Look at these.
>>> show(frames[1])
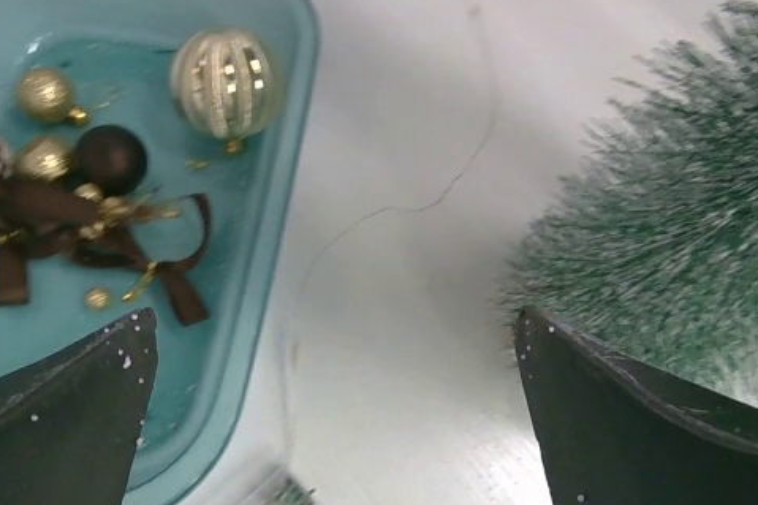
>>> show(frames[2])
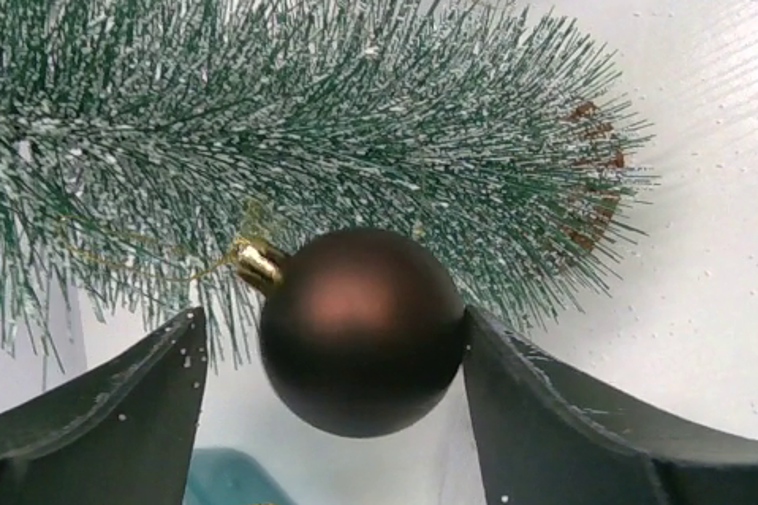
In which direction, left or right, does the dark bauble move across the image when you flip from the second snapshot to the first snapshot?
left
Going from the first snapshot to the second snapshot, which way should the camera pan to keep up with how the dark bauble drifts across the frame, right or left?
right
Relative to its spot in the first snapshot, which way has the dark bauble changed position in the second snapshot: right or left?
right
